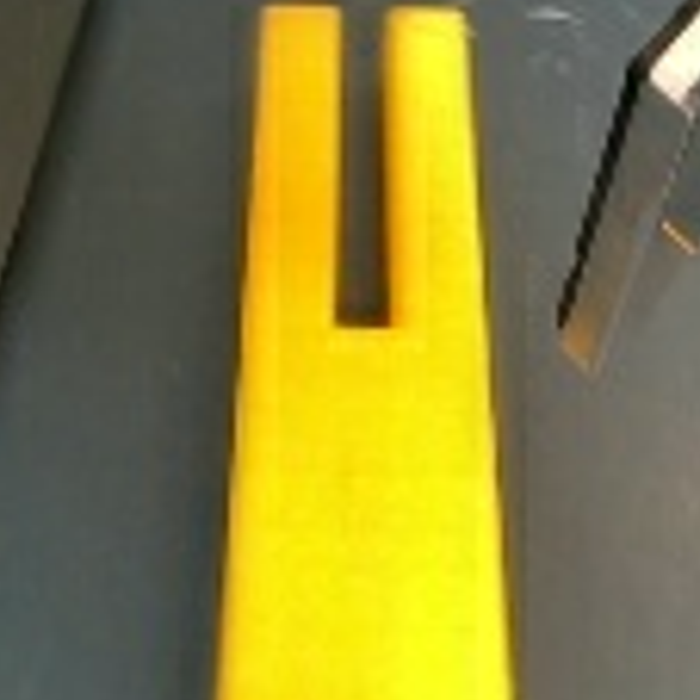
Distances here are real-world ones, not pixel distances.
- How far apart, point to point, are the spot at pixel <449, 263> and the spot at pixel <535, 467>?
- 3.9 centimetres
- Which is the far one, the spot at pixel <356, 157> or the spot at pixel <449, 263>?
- the spot at pixel <356, 157>
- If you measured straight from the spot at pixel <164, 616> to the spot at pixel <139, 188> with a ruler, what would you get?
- 8.7 centimetres
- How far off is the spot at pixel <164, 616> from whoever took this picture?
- 20.1 centimetres
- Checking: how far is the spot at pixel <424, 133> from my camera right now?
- 23.0 centimetres
